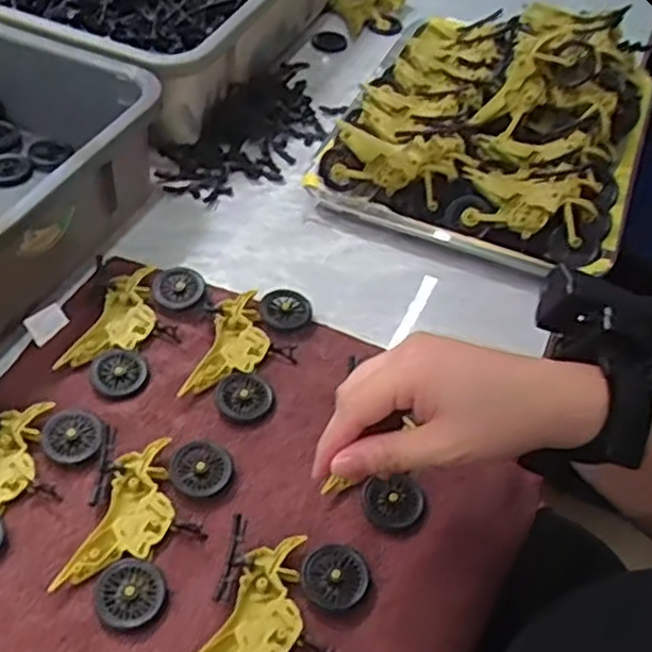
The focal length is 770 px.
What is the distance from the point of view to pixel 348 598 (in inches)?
16.52

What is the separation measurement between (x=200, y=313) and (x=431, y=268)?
0.193 metres

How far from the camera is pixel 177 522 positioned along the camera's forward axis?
444 millimetres

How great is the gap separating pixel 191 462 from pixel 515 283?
0.297 m

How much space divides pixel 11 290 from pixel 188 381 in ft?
0.468

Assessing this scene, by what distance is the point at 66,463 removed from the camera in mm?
464

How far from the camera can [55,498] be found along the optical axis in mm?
452

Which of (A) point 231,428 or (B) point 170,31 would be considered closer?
(A) point 231,428

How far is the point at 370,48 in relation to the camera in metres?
0.885

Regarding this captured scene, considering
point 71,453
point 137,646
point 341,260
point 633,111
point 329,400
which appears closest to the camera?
point 137,646

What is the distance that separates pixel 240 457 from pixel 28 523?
13.1 cm

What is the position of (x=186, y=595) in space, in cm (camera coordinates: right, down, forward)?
(-7.7, 14.9, 42.1)

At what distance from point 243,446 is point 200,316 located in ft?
0.361

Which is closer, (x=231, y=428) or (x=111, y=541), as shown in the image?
(x=111, y=541)

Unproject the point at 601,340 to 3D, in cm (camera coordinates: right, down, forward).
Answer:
(13.9, 0.8, 39.3)

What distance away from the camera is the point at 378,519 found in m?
0.458

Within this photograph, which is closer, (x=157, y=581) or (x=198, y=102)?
(x=157, y=581)

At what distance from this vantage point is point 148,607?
0.411 m

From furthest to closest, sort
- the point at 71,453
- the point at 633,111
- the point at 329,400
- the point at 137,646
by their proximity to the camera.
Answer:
the point at 633,111
the point at 329,400
the point at 71,453
the point at 137,646

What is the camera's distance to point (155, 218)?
63.7cm

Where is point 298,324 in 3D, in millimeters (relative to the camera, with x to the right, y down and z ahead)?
(-20, -1, 563)

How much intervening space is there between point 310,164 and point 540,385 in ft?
1.204

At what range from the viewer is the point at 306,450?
492 millimetres
